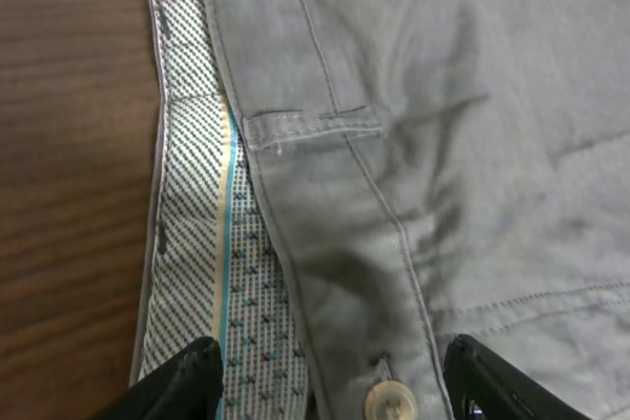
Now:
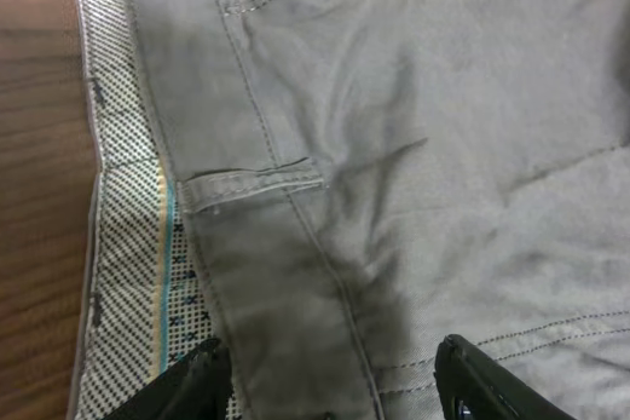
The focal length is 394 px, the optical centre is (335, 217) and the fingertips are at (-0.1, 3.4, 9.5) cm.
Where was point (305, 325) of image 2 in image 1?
[367, 266]
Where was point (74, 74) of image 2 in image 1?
[139, 5]
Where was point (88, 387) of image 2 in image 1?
[156, 310]
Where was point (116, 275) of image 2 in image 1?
[180, 206]
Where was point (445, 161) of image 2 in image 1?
[504, 119]
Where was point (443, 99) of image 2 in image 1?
[501, 58]
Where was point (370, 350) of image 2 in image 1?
[428, 295]
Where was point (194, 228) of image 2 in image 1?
[258, 164]
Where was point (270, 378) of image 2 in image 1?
[331, 315]
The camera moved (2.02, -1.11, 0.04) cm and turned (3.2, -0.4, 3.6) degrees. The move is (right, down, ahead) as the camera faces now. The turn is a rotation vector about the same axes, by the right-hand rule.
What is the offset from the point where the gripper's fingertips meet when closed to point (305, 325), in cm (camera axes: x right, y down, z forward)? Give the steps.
Match in image 1: (367, 266)
Lens distortion: small
With the camera's turn undone = (367, 266) rotated by (-3.2, 0.4, -3.6) degrees = (374, 286)
Disparity in x = 374 - 305 = 69 px
Pixels from centre = 374 - 335 = 39 px
Depth = (focal length · move right - pixels from centre · move ahead) / disparity = (394 · 2.02 - 39 · 0.04) / 69 = (795.88 - 1.56) / 69 = 794.32 / 69 = 11.5 cm
Right of the camera = (x - centre x) · depth / focal length = (305 - 335) · 11.5 / 394 = -0.9 cm
Down from the camera = (y - centre y) · depth / focal length = (325 - 217) · 11.5 / 394 = 3.2 cm
Offset = (right, down, depth) - fingertips = (-0.9, 3.2, 11.5) - (-0.1, 3.4, 9.5) = (-0.8, -0.2, 2.0) cm
Between the fingers? no
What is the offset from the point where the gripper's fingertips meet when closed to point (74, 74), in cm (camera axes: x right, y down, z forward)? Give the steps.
Match in image 1: (139, 5)
Lens distortion: small
With the camera's turn undone = (139, 5) rotated by (-3.2, 0.4, -3.6) degrees = (136, 45)
Disparity in x = 136 - 74 = 62 px
Pixels from centre = 136 - 335 = -199 px
Depth = (focal length · move right - pixels from centre · move ahead) / disparity = (394 · 2.02 - (-199) · 0.04) / 62 = (795.88 - (-7.96)) / 62 = 803.84 / 62 = 13.0 cm
Right of the camera = (x - centre x) · depth / focal length = (74 - 335) · 13.0 / 394 = -8.6 cm
Down from the camera = (y - centre y) · depth / focal length = (74 - 217) · 13.0 / 394 = -4.7 cm
Offset = (right, down, depth) - fingertips = (-8.6, -4.7, 13.0) - (-0.1, 3.4, 9.5) = (-8.5, -8.1, 3.5) cm
Between the fingers? no
